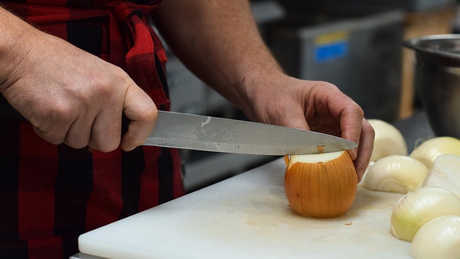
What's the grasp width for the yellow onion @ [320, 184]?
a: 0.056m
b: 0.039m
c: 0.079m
c
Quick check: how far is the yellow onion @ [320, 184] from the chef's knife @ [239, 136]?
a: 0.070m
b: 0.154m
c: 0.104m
c
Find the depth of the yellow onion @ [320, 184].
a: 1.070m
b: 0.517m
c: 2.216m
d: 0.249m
a
